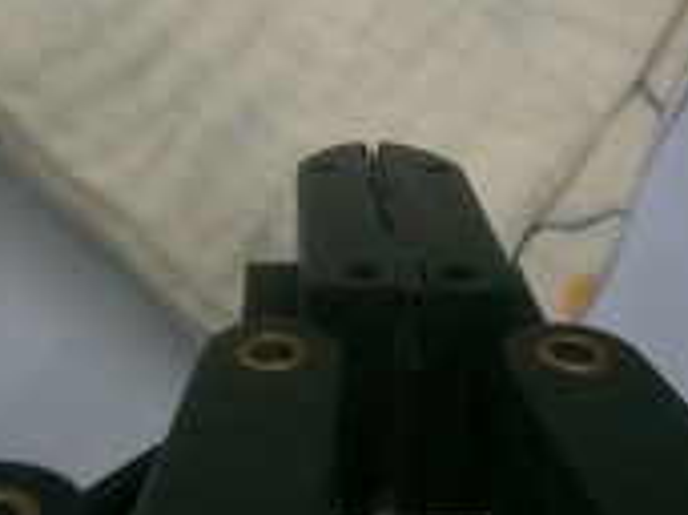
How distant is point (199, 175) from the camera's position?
110mm

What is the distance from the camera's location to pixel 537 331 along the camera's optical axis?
8.1 cm

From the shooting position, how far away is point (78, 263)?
119mm

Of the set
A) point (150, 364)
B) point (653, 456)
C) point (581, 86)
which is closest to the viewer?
point (653, 456)

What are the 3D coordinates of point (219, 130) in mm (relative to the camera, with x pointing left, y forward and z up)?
(17, 116, 17)

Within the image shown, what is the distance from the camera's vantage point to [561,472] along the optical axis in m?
0.066

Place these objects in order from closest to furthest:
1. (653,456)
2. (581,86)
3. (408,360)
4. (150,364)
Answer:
(653,456)
(408,360)
(150,364)
(581,86)

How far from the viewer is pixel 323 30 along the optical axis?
13.7cm

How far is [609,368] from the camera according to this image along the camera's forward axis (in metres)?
0.076

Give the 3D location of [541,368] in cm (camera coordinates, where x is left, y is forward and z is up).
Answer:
(-1.7, 7.6, -0.9)

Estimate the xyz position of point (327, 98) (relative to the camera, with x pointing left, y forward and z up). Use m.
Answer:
(0.002, 0.127, 0.023)

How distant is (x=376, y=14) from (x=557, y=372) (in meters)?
0.085

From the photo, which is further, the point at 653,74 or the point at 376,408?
the point at 653,74

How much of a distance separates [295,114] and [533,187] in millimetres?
34

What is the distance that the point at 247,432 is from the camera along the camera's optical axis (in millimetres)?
67

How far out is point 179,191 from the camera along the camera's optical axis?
4.21 inches

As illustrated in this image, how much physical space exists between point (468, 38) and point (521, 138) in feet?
0.080

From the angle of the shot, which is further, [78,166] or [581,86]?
[581,86]

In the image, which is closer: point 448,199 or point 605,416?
point 605,416

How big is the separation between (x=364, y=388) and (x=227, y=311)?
22 mm

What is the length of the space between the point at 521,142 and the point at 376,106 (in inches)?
0.85

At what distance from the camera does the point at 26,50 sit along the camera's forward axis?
0.400 feet

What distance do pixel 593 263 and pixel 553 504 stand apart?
2.53 inches
